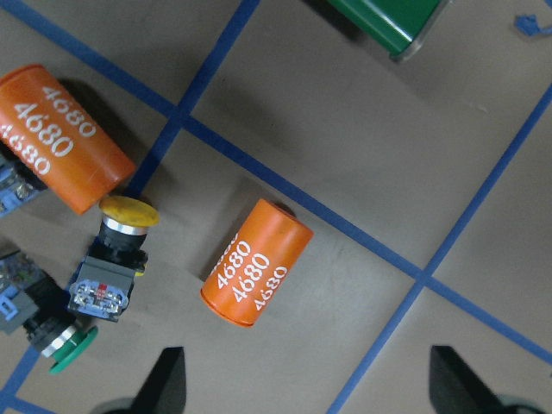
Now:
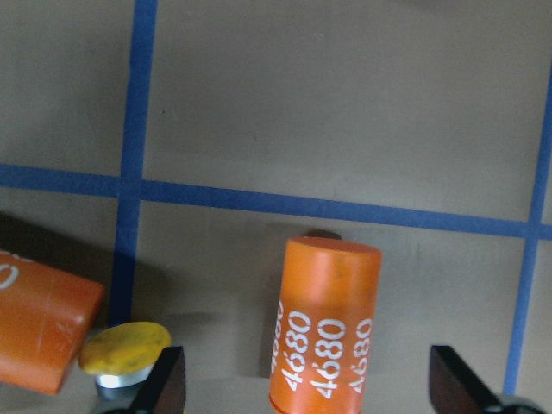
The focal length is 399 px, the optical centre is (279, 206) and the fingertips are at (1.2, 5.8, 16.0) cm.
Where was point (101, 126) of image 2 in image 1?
[181, 69]
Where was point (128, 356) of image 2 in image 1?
[133, 215]
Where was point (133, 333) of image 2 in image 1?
[138, 205]
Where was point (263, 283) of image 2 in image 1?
[231, 220]
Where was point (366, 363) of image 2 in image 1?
[270, 294]
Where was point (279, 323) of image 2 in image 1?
[230, 246]
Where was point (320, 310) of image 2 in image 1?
[259, 247]
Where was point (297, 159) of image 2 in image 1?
[292, 152]
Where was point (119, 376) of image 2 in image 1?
[120, 224]
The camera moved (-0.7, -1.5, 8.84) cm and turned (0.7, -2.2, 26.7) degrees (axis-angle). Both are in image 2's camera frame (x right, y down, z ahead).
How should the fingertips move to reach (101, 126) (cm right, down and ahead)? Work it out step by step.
Match in image 1: (181, 69)
Lens distortion: small
Corrected for the turn = (181, 69) rotated by (-0.7, 2.2, -26.7) degrees = (148, 130)
Parallax in x = 148 - 101 = 47 px
Pixels from centre = 148 - 279 = -131 px
Depth = (focal length × move right - pixels from centre × move ahead) / parallax = (399 × (-0.7) - (-131) × 8.84) / 47 = (-279.3 - (-1158.04)) / 47 = 878.74 / 47 = 18.7 cm
Right of the camera = (x - centre x) × depth / focal length = (101 - 279) × 18.7 / 399 = -8.3 cm
Down from the camera = (y - centre y) × depth / focal length = (126 - 206) × 18.7 / 399 = -3.7 cm
From the fingertips = (right, down, depth) - fingertips = (-8.3, -3.7, 18.7) - (1.2, 5.8, 16.0) = (-9.5, -9.5, 2.7) cm
Is that point where the fingertips would close? no
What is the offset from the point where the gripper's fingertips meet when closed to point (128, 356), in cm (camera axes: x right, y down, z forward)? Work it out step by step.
Match in image 1: (133, 215)
Lens distortion: small
Corrected for the turn = (133, 215) rotated by (-0.7, 2.2, -26.7) degrees = (170, 280)
Parallax in y = 280 - 356 = -76 px
Pixels from centre = 280 - 206 = 74 px
Depth = (focal length × move down - pixels from centre × move ahead) / parallax = (399 × (-1.5) - 74 × 8.84) / (-76) = (-598.5 - 654.16) / (-76) = -1252.66 / (-76) = 16.5 cm
Right of the camera = (x - centre x) × depth / focal length = (128 - 279) × 16.5 / 399 = -6.2 cm
Down from the camera = (y - centre y) × depth / focal length = (356 - 206) × 16.5 / 399 = 6.2 cm
From the fingertips = (right, down, depth) - fingertips = (-6.2, 6.2, 16.5) - (1.2, 5.8, 16.0) = (-7.4, 0.4, 0.5) cm
Is that point where the fingertips would close? no
